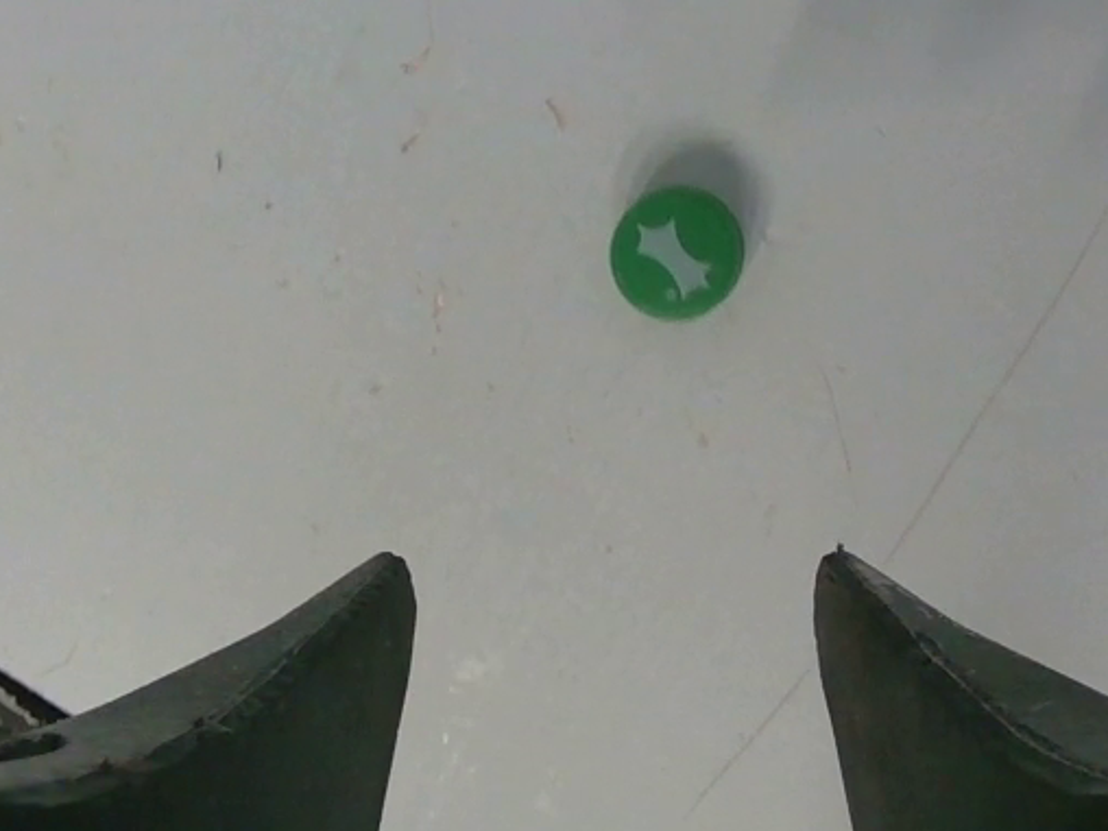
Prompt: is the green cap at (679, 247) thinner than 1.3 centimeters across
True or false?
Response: false

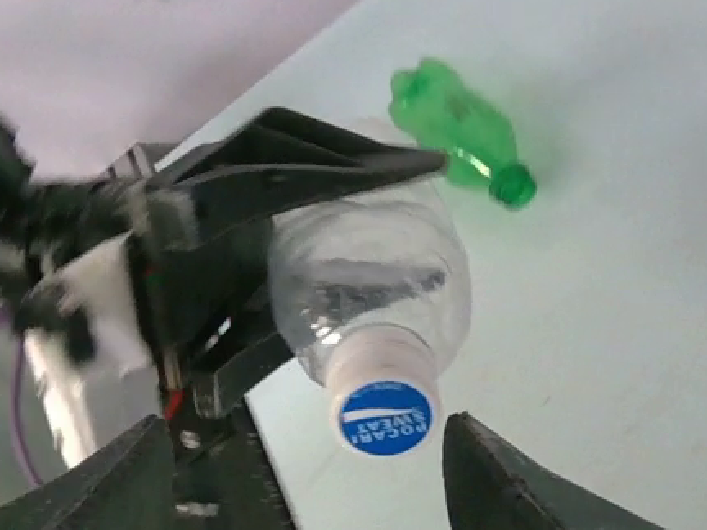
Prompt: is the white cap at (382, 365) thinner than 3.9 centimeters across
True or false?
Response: true

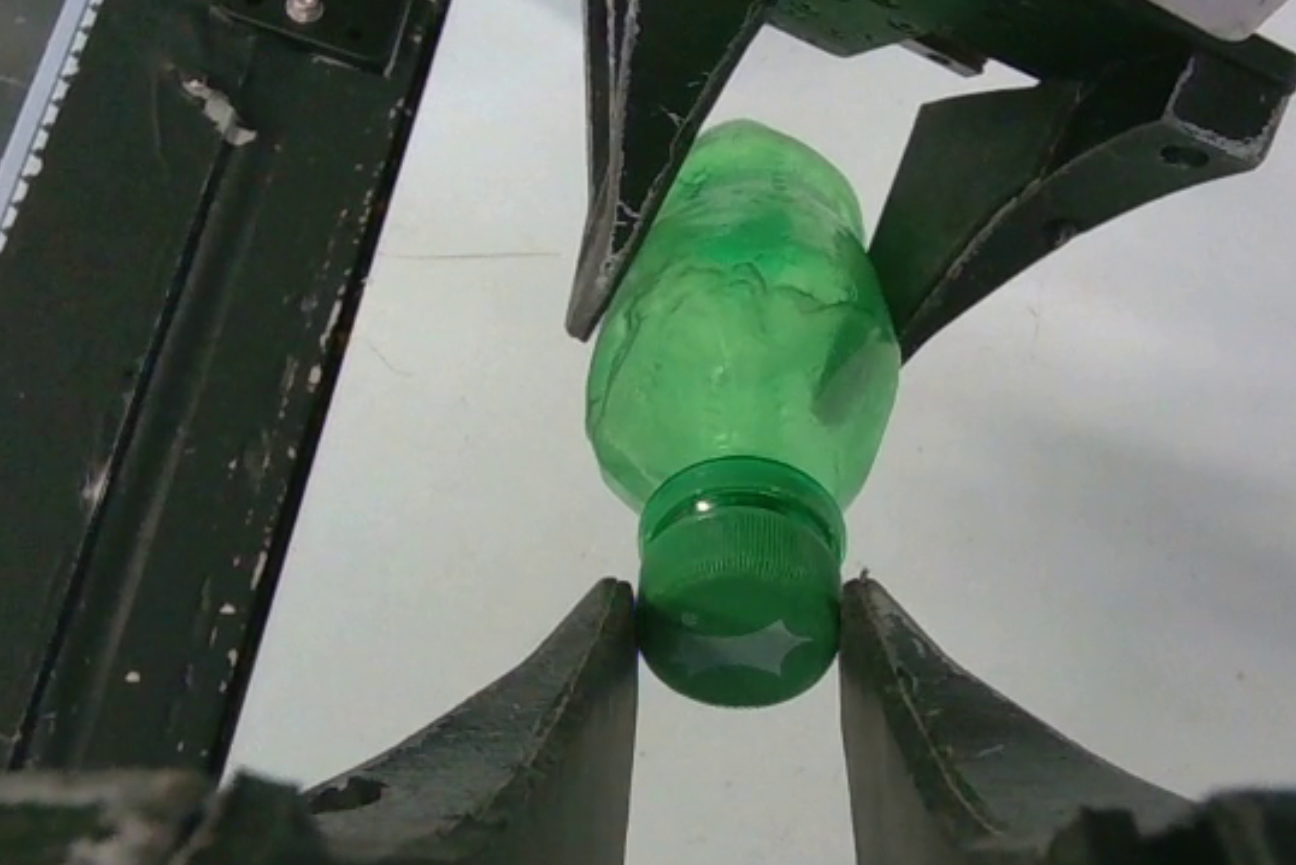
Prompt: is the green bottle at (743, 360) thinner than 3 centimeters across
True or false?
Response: false

